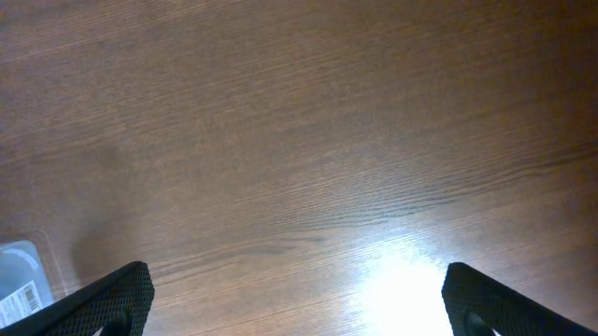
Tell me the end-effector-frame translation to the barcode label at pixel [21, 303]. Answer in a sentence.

To land the fingertips on the barcode label at pixel [21, 303], translate the gripper 27.2 cm left, 17.6 cm down and 14.1 cm forward.

